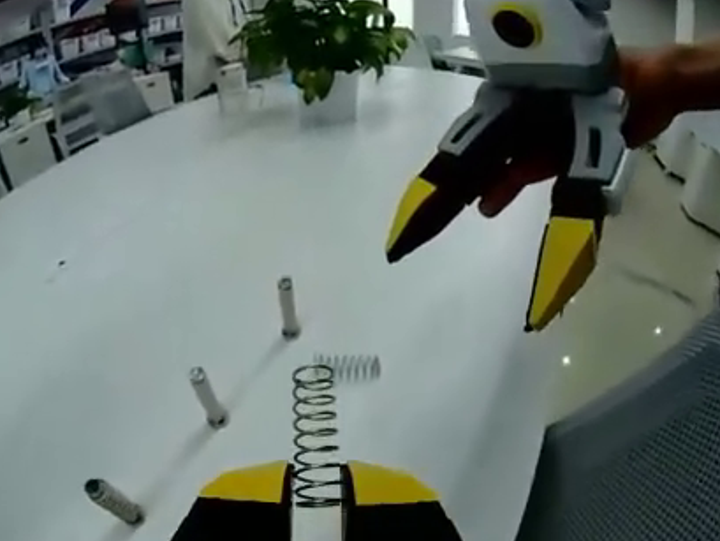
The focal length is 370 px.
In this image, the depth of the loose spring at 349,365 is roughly 29.2 centimeters.
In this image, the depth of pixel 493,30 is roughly 15.5 centimeters.
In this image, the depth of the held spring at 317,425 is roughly 24.9 centimeters.
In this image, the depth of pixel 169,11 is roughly 390.5 centimeters.
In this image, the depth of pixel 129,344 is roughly 29.7 centimeters.
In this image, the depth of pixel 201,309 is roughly 33.8 centimeters.
